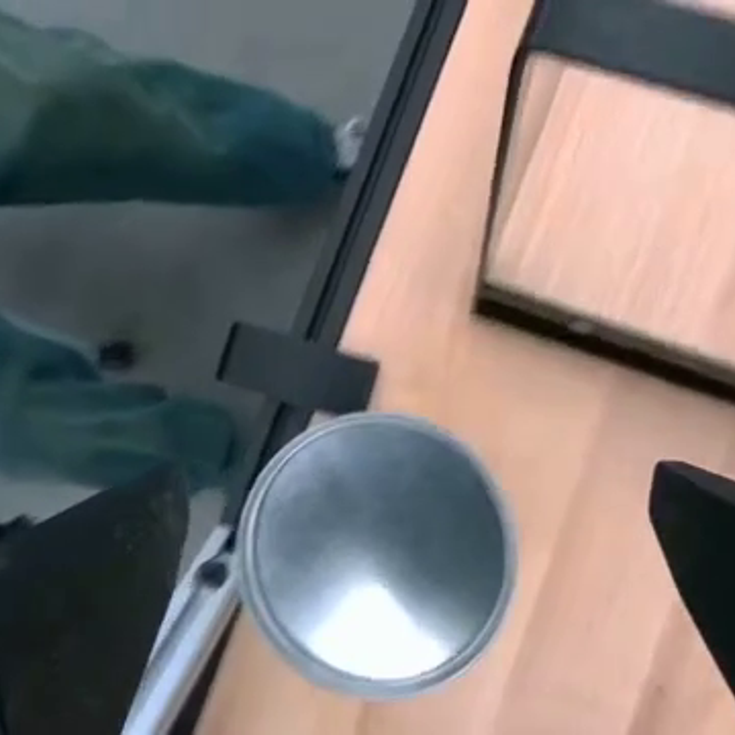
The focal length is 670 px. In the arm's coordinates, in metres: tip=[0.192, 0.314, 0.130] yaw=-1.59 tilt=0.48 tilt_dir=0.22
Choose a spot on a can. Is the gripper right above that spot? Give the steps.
Can: pixel (376, 552)
Going straight down, the gripper lands at: (438, 473)
Gap right in the picture: about -0.016 m
Gap up in the picture: about -0.020 m
Picture right, in the arm's axes = (cos(yaw), sin(yaw)) = (cos(-1.59), sin(-1.59)) = (-0.019, -1.000)
Picture up, in the arm's axes = (-sin(yaw), cos(yaw)) = (1.000, -0.019)
Move = gap right * picture right + gap up * picture up = -0.016 * (-0.019, -1.000) + (-0.020) * (1.000, -0.019) = (-0.020, 0.016) m
Target = tip + move = (0.192, 0.314) + (-0.020, 0.016) = (0.172, 0.330) m
Distance to move = sqrt((-0.020)^2 + 0.016^2) = 0.026 m
Lined up (within 0.02 m)? 0.026 >= 0.02, so no
